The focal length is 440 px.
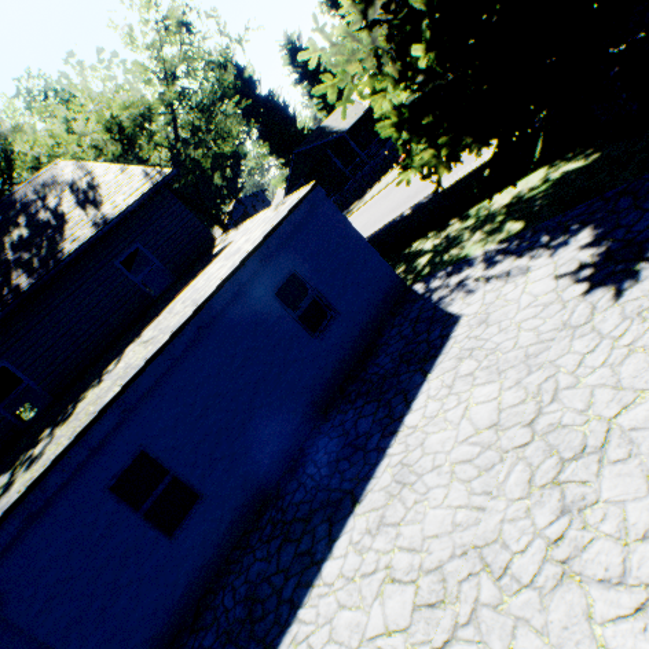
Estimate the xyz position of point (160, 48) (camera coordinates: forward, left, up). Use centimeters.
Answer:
(2072, 763, 1260)

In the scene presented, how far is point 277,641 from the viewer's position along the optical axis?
5.12 m

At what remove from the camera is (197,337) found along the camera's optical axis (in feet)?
27.6

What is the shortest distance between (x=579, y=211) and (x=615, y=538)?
20.0 feet

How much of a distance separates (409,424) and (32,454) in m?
6.88

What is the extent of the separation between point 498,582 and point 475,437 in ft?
6.16

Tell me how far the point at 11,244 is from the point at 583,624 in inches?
632

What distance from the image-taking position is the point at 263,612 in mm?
5725

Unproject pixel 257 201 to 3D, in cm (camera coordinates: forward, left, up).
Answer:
(7301, 1114, 1983)

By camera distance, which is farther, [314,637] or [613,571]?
[314,637]

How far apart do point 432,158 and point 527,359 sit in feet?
19.7

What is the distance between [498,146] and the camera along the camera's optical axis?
958 cm

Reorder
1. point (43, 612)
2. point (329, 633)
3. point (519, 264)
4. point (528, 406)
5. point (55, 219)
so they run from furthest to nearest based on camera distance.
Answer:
point (55, 219) → point (519, 264) → point (43, 612) → point (528, 406) → point (329, 633)

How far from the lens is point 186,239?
1416cm

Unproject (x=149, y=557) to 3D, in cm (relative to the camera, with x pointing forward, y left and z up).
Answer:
(695, 298, -397)

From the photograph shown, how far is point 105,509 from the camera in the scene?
22.3ft

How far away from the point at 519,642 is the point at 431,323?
239 inches

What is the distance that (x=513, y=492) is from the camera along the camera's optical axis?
4.48 m

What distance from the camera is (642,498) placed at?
11.8ft

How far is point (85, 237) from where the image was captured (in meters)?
12.4

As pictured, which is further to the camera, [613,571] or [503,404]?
[503,404]

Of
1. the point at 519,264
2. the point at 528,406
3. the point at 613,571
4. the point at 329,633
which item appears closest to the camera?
the point at 613,571

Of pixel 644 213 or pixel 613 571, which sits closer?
pixel 613 571
